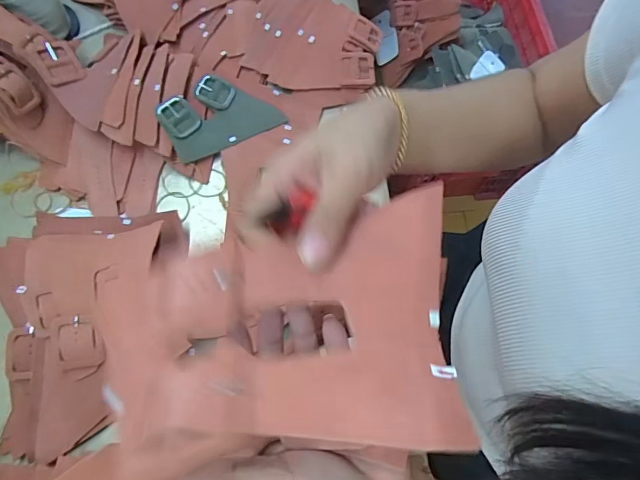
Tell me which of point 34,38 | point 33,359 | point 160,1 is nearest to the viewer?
point 33,359

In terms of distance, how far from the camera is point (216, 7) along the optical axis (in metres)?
0.59

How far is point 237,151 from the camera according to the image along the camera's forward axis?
0.54 metres

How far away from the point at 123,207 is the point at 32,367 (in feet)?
0.66

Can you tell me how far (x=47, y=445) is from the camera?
0.41 meters

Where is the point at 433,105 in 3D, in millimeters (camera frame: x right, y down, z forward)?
(84, -99, 301)

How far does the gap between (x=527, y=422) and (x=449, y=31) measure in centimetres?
78.0

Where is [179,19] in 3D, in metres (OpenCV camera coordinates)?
(-0.194, -0.305, 0.566)

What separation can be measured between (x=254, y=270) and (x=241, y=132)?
374 millimetres

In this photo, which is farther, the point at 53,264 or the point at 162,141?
the point at 162,141

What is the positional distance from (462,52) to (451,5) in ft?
0.32

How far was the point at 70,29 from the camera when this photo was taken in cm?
58.8

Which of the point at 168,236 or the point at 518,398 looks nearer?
the point at 518,398

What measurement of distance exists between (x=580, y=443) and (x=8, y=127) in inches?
24.85

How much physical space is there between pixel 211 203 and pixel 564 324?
41.6cm

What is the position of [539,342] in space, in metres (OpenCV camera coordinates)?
(0.123, 0.058, 0.230)

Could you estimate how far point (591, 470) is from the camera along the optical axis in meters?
0.19

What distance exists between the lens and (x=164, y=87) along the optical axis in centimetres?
52.6

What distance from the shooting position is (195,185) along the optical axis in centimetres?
52.9

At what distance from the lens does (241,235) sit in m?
0.21

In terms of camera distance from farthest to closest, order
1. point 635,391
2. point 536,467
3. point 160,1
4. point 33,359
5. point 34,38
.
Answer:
point 160,1
point 34,38
point 33,359
point 536,467
point 635,391

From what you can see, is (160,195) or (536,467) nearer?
(536,467)

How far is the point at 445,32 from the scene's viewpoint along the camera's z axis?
2.631ft
